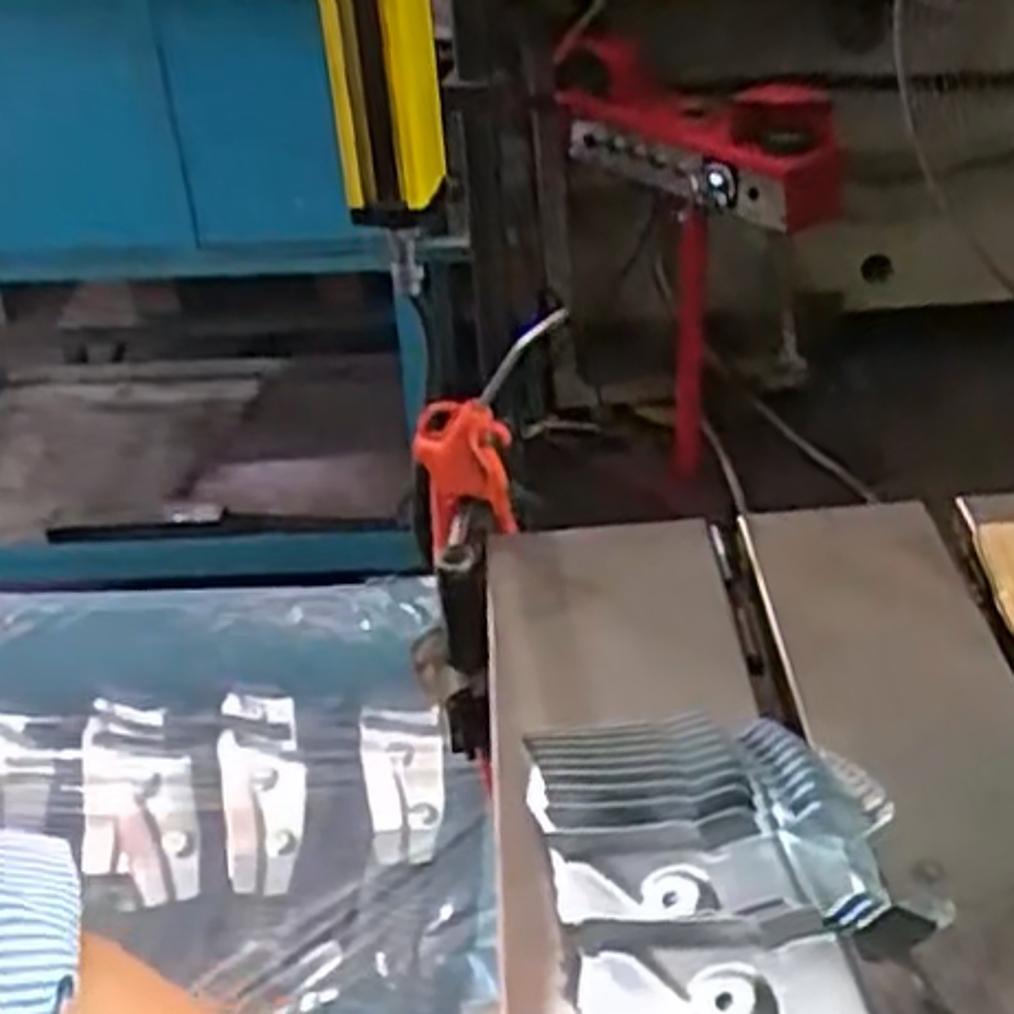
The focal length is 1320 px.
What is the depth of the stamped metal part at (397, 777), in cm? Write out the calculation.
Endpoints: (403, 710), (407, 864)
True size ≈ 18.9 cm
Size in pixels = √((407 - 403)² + (864 - 710)²) = 154 px
Distance = focal length × true size / size in pixels = 1320 × 18.9 / 154 = 162.0 cm
